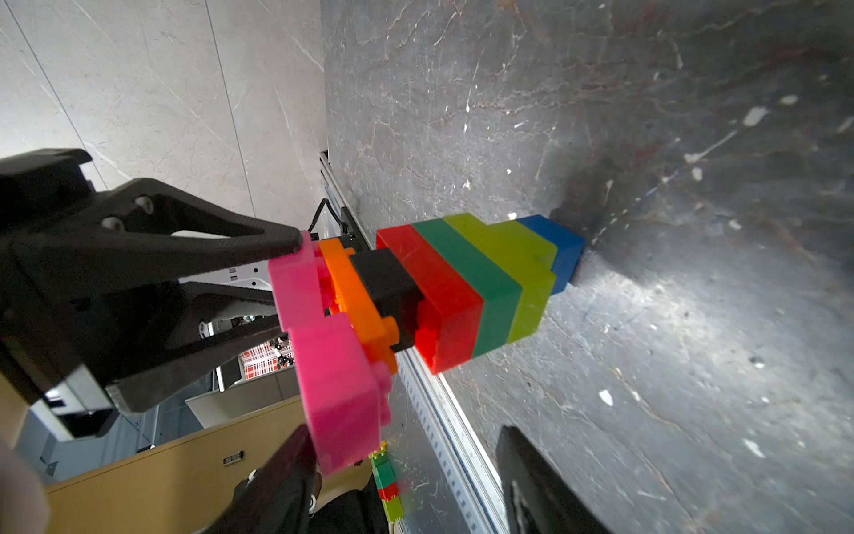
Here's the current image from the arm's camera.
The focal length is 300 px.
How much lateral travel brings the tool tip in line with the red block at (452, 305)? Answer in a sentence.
Measured left/right from the fingertips, the red block at (452, 305) sits 1.5 cm to the right.
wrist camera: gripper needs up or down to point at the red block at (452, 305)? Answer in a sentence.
In image space, the end effector points at the red block at (452, 305) after moving up.
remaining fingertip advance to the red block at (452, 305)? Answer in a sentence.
Depth-wise, along the approach, the red block at (452, 305) lies in front of the fingers by 3.9 cm.
